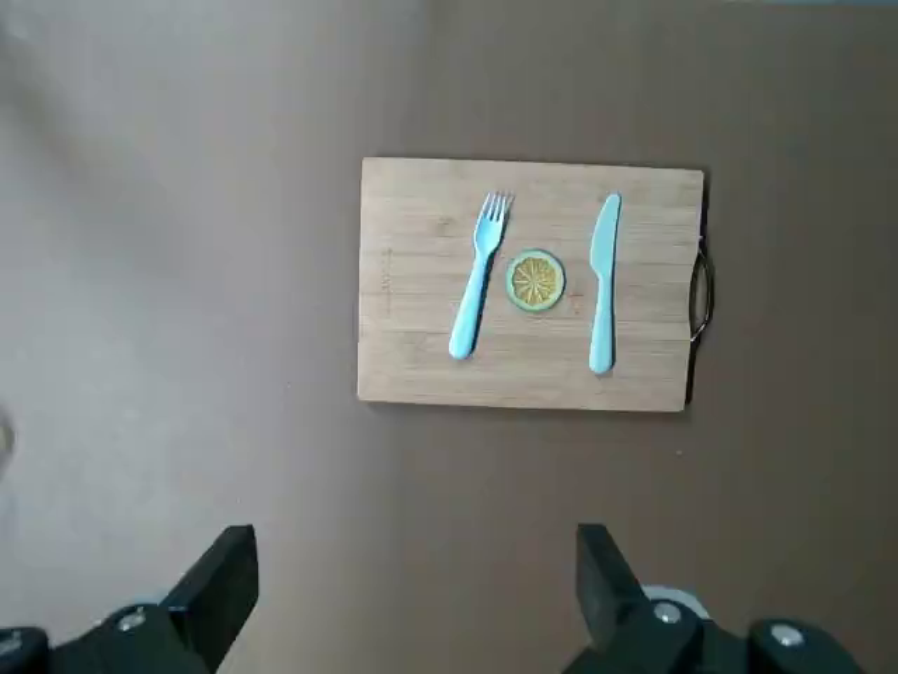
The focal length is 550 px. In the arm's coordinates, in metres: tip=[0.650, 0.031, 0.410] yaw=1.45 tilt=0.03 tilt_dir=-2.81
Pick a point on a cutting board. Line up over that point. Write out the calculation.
Cutting board: at (423, 204)
Spot straight below the gripper: (449, 359)
Error right in the image ≈ -0.026 m
Error up in the image ≈ 0.154 m
Image right, in the arm's axes = (cos(yaw), sin(yaw)) = (cos(1.45), sin(1.45)) = (0.121, 0.993)
Image up, in the arm's axes = (-sin(yaw), cos(yaw)) = (-0.993, 0.121)
Move = error right * image right + error up * image up = -0.026 * (0.121, 0.993) + 0.154 * (-0.993, 0.121) = (-0.156, -0.007) m
Target = tip + move = (0.650, 0.031) + (-0.156, -0.007) = (0.494, 0.024) m
Length of the move = sqrt((-0.156)^2 + (-0.007)^2) = 0.156 m
Lined up to begin with (within 0.02 m)? 0.156 >= 0.02, so no
